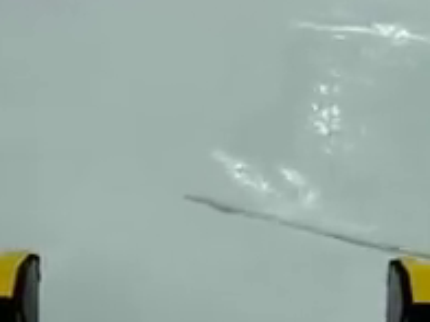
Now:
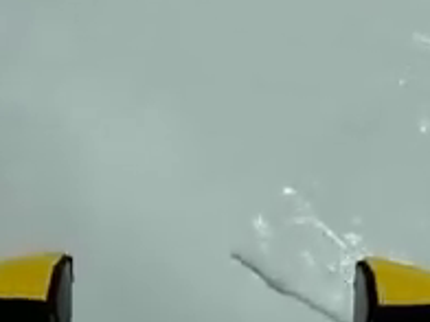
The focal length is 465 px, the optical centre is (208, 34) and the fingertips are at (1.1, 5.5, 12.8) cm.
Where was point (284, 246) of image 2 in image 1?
[230, 184]
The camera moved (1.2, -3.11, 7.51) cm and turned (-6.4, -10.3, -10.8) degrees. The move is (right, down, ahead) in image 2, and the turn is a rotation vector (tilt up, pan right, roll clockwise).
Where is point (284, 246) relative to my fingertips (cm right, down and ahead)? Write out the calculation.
Match in image 1: (230, 184)
Lens distortion: too large to triangulate
Estimated depth ≈ 19.6 cm
Right of the camera ≈ 3.5 cm
Down from the camera ≈ 9.8 cm
Offset = (right, down, depth) - fingertips = (3.5, 9.8, 19.6) - (1.1, 5.5, 12.8) = (2.4, 4.3, 6.8) cm
Between the fingers? no
